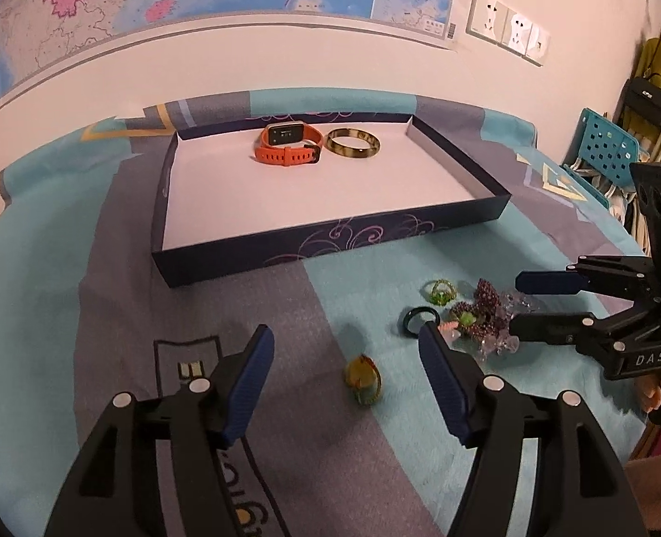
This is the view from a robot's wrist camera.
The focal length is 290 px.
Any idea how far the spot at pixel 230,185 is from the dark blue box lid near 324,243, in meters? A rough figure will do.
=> Approx. 0.11 m.
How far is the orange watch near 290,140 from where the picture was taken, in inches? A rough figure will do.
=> Approx. 11 in.
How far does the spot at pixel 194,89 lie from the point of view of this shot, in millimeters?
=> Approx. 282 mm.
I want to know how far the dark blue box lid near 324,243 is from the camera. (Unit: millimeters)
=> Approx. 185 mm.
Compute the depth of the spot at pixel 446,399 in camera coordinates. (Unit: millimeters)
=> Approx. 80 mm.
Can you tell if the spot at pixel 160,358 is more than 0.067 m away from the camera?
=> Yes.
